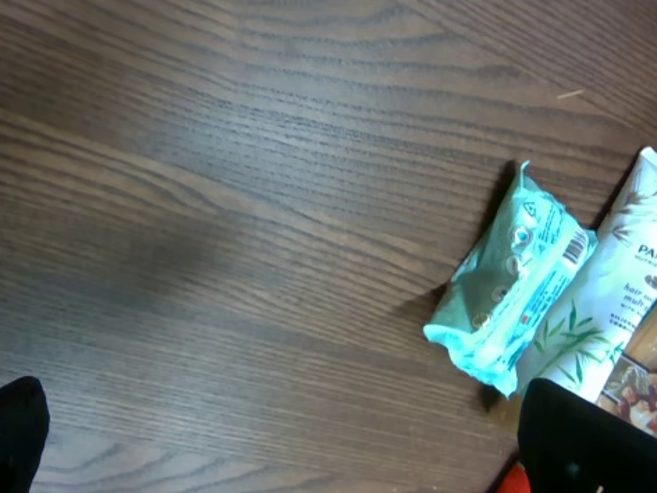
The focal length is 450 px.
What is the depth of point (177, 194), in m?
0.239
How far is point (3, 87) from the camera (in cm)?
21.0
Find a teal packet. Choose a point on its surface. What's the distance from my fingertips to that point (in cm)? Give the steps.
Where the fingertips would meet: pixel (271, 403), depth: about 9.5 cm
Teal packet: pixel (526, 258), depth: about 26.0 cm
Ahead = object depth - fingertip depth = 26.0 - 9.5 = 16.5 cm
Right of the fingertips: about 14.6 cm
Down from the fingertips: about -2.5 cm
Distance = sqrt(ahead^2 + right^2 + down^2) = sqrt(16.5^2 + 14.6^2 + (-2.5)^2) = 22.2 cm
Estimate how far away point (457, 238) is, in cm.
28.4
